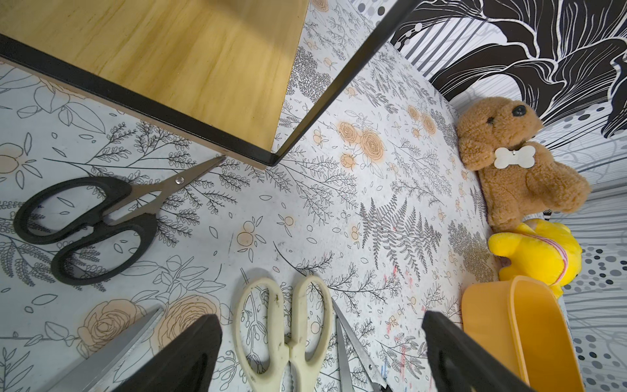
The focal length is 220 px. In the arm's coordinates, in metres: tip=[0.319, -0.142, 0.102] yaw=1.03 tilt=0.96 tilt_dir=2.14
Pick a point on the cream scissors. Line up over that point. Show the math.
Cream scissors: at (268, 380)
Where the gripper would land: (251, 305)
Gap right in the picture ~ 0.012 m
Gap up in the picture ~ -0.044 m
Picture right, in the arm's axes = (cos(yaw), sin(yaw)) = (cos(1.03), sin(1.03)) = (0.515, 0.857)
Picture up, in the arm's axes = (-sin(yaw), cos(yaw)) = (-0.857, 0.515)
Move = gap right * picture right + gap up * picture up = 0.012 * (0.515, 0.857) + (-0.044) * (-0.857, 0.515) = (0.044, -0.012) m
New position = tip + move = (0.319, -0.142) + (0.044, -0.012) = (0.363, -0.154) m
Distance to move = sqrt(0.044**2 + (-0.012)**2) = 0.046 m
Lined up to begin with (within 0.02 m)? 0.046 >= 0.02, so no
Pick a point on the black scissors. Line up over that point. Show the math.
Black scissors: at (138, 221)
Where the gripper would land: (251, 305)
Gap right in the picture ~ -0.081 m
Gap up in the picture ~ 0.051 m
Picture right, in the arm's axes = (cos(yaw), sin(yaw)) = (cos(1.03), sin(1.03)) = (0.515, 0.857)
Picture up, in the arm's axes = (-sin(yaw), cos(yaw)) = (-0.857, 0.515)
Move = gap right * picture right + gap up * picture up = -0.081 * (0.515, 0.857) + 0.051 * (-0.857, 0.515) = (-0.085, -0.043) m
New position = tip + move = (0.319, -0.142) + (-0.085, -0.043) = (0.234, -0.185) m
Distance to move = sqrt((-0.085)**2 + (-0.043)**2) = 0.095 m
Lined up to begin with (within 0.02 m)? 0.095 >= 0.02, so no
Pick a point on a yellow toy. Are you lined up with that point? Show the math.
Yellow toy: at (543, 249)
Where the gripper would land: (251, 305)
Gap right in the picture ~ 0.418 m
Gap up in the picture ~ 0.061 m
Picture right, in the arm's axes = (cos(yaw), sin(yaw)) = (cos(1.03), sin(1.03)) = (0.515, 0.857)
Picture up, in the arm's axes = (-sin(yaw), cos(yaw)) = (-0.857, 0.515)
Move = gap right * picture right + gap up * picture up = 0.418 * (0.515, 0.857) + 0.061 * (-0.857, 0.515) = (0.163, 0.390) m
New position = tip + move = (0.319, -0.142) + (0.163, 0.390) = (0.482, 0.248) m
Distance to move = sqrt(0.163**2 + 0.390**2) = 0.423 m
Lined up (within 0.02 m)? 0.423 >= 0.02, so no
